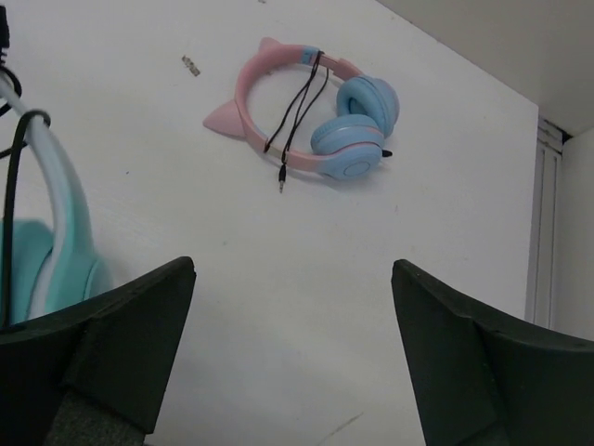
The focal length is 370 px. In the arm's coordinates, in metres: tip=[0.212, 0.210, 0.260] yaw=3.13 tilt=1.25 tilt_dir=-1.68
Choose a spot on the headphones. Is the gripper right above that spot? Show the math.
Headphones: pixel (347, 144)
Where the gripper would land: (230, 321)
Offset right in the picture ≈ 0.108 m
Offset up in the picture ≈ 0.190 m
Picture right, in the arm's axes = (cos(yaw), sin(yaw)) = (cos(3.13), sin(3.13)) = (-1.000, 0.012)
Picture up, in the arm's axes = (-sin(yaw), cos(yaw)) = (-0.012, -1.000)
Move = offset right · picture right + offset up · picture up = 0.108 · (-1.000, 0.012) + 0.190 · (-0.012, -1.000) = (-0.110, -0.189) m
Goal = tip + move = (0.212, 0.210) + (-0.110, -0.189) = (0.102, 0.021) m
Length of the move = √((-0.110)² + (-0.189)²) = 0.219 m
Lined up (within 0.02 m)? 0.219 ≥ 0.02, so no
